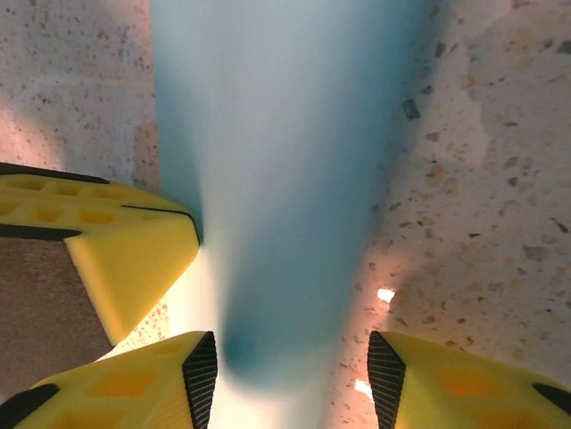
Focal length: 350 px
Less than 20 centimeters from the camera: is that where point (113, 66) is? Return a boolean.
True
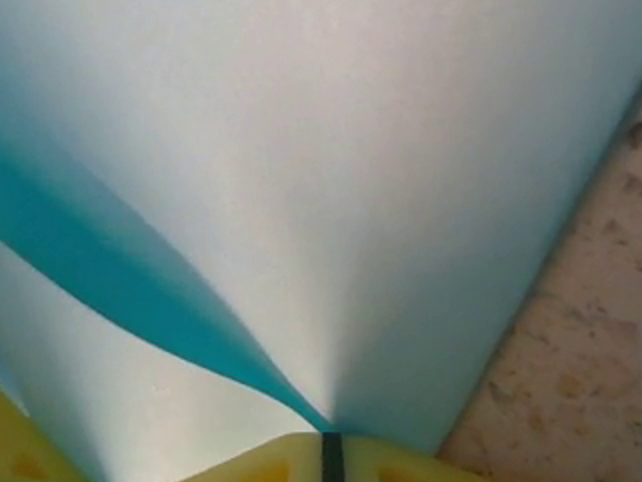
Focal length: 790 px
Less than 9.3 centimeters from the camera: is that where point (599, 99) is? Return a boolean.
True
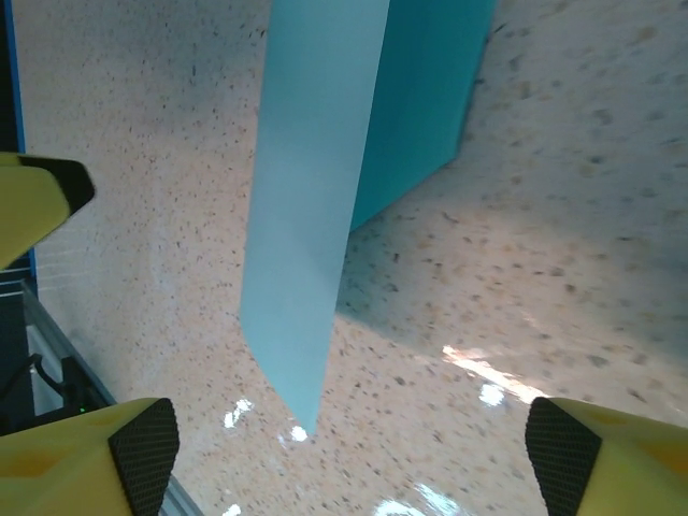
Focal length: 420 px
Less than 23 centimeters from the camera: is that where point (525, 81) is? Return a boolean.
True
